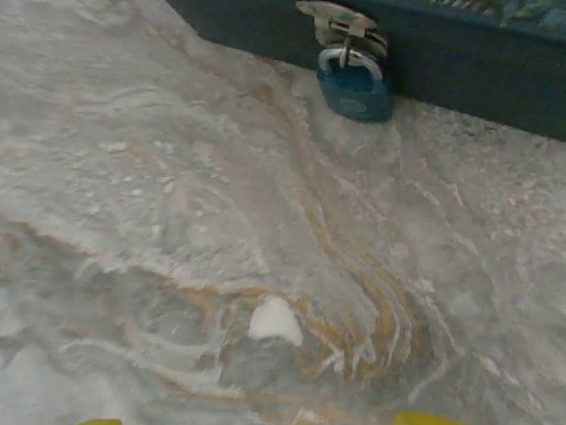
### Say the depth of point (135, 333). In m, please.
0.220 m

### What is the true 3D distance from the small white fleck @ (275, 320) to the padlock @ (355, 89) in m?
0.090 m

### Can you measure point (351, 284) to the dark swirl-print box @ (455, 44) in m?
0.093 m

